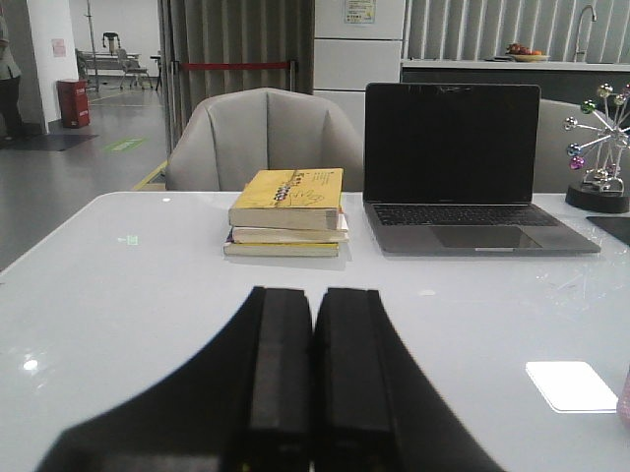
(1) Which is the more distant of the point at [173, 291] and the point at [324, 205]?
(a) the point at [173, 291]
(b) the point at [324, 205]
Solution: (b) the point at [324, 205]
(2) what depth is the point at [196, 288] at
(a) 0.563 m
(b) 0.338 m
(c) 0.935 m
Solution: (a) 0.563 m
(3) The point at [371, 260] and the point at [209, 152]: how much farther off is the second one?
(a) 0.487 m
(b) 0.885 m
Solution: (a) 0.487 m
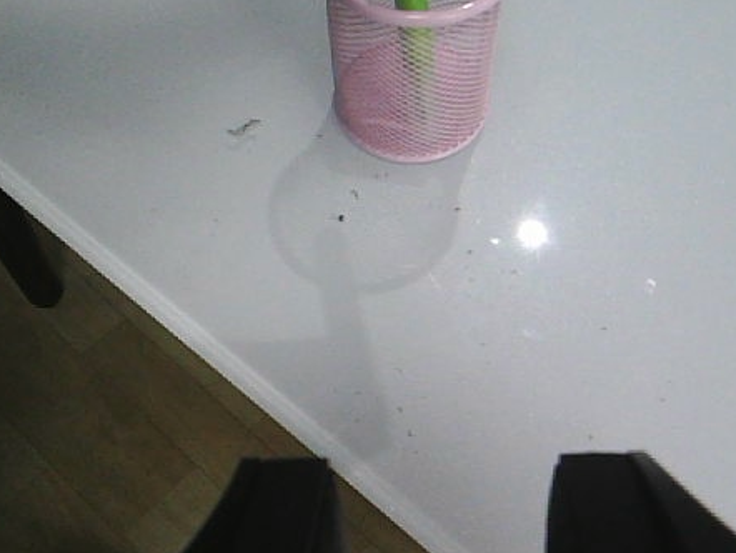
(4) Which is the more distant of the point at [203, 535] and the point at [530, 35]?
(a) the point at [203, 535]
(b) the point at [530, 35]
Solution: (b) the point at [530, 35]
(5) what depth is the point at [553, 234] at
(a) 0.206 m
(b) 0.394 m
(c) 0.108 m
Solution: (b) 0.394 m
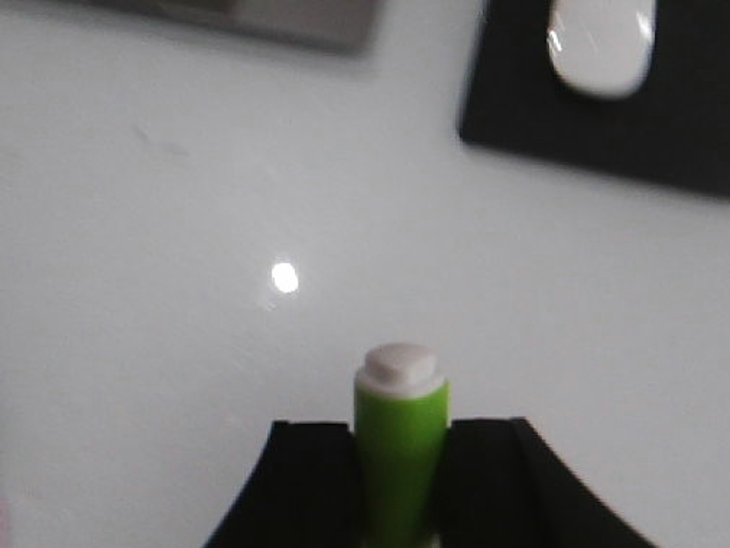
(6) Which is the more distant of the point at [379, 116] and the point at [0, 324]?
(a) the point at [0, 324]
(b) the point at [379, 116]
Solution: (b) the point at [379, 116]
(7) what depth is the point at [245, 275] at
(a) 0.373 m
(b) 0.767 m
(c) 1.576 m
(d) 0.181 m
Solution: (a) 0.373 m
